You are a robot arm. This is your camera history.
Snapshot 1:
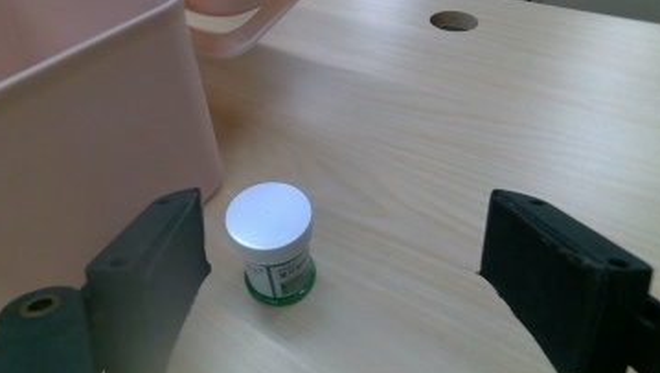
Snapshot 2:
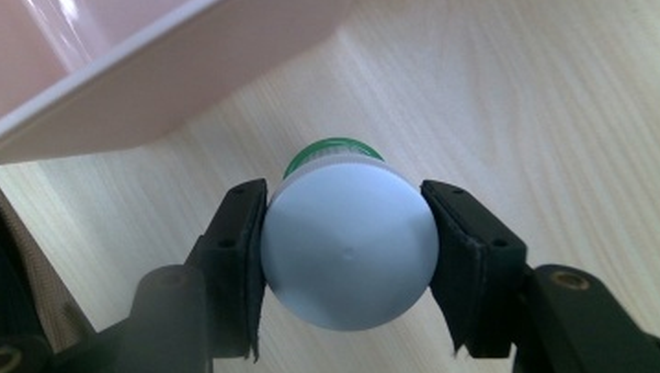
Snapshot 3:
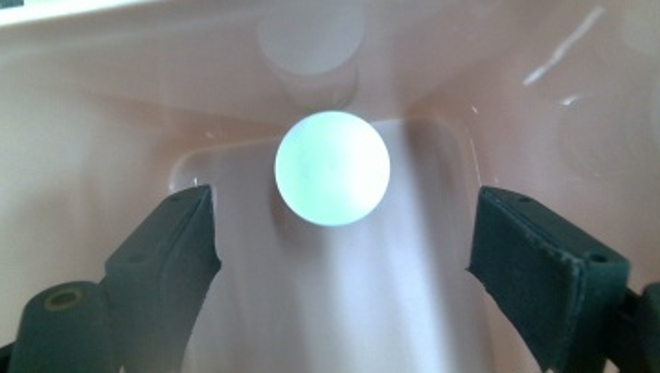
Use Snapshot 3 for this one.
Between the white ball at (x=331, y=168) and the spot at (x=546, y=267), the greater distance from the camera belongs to the white ball at (x=331, y=168).
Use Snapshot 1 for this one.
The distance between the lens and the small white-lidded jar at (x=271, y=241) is 6.8 in.
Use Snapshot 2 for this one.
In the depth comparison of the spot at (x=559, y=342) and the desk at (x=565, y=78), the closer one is the spot at (x=559, y=342).
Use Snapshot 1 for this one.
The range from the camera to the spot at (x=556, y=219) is 3.2 in.
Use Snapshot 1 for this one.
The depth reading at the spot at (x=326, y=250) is 9.2 in.
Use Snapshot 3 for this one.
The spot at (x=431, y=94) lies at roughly 6.5 in from the camera.
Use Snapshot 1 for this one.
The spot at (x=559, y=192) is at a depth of 10.3 in.
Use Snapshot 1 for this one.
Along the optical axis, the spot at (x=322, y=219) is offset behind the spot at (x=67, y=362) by 7.9 in.
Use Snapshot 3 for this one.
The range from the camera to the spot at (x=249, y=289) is 7.6 in.
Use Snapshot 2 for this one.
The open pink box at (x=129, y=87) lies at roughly 4.1 in from the camera.
